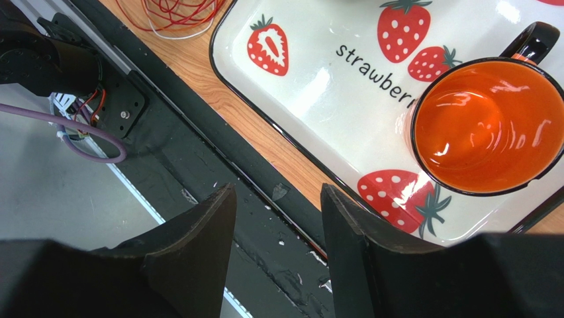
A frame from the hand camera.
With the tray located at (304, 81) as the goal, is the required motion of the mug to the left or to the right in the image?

left

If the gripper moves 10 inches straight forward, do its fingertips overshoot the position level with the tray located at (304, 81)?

Yes.

